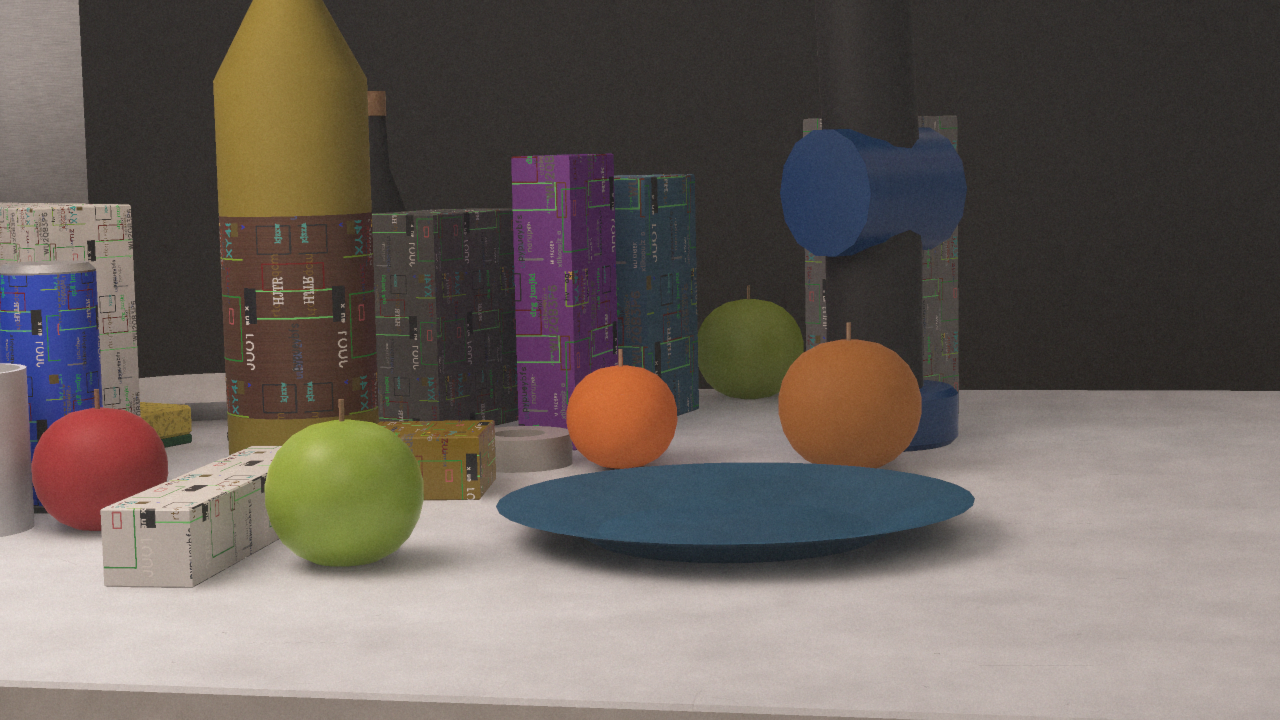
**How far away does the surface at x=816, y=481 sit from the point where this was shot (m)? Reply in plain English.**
1.12 m.

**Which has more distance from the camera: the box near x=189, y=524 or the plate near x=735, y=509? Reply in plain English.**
I'd go with the plate.

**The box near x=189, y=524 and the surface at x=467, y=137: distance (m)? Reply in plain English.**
The distance is about 0.91 m.

